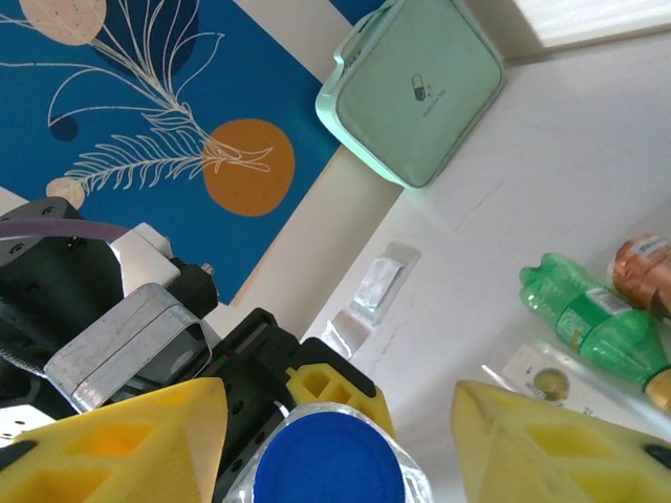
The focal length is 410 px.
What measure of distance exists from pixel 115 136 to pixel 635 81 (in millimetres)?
692

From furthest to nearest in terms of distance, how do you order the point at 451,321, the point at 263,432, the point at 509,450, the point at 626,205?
the point at 451,321, the point at 626,205, the point at 263,432, the point at 509,450

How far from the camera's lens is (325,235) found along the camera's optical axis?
779mm

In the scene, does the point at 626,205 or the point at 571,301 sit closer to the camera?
the point at 571,301

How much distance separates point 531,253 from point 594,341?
0.568 feet

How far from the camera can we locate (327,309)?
73.3 cm

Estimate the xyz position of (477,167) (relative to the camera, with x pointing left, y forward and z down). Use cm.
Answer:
(-22.1, 62.9, -12.9)

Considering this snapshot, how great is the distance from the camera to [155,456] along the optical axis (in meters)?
0.060

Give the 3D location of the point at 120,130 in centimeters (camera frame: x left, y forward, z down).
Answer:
(31.2, 59.8, -17.7)

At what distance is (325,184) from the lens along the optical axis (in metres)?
0.751

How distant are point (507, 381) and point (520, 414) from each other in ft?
1.050

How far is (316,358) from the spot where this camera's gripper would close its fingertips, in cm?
9.5

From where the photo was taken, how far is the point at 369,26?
1.964ft

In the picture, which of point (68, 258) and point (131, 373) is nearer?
point (131, 373)

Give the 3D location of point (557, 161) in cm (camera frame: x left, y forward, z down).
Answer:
(-28.3, 51.8, -11.4)

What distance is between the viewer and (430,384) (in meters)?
0.487

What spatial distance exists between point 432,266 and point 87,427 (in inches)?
21.69

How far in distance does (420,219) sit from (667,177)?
32.5 centimetres

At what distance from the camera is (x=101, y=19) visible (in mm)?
553

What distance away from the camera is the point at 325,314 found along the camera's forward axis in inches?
28.71

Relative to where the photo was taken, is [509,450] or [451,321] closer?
[509,450]

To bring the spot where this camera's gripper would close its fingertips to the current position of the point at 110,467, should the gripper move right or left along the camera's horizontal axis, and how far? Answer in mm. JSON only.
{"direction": "left", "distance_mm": 33}

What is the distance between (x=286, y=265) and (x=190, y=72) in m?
0.354

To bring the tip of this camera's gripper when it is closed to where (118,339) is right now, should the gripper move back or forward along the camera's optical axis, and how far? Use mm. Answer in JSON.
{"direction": "forward", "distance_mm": 40}

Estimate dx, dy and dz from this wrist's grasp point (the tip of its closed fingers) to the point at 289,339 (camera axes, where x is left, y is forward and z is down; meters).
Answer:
(0.022, 0.101, 0.008)

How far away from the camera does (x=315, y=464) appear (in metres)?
0.077

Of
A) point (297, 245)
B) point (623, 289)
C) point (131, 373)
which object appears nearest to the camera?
point (131, 373)
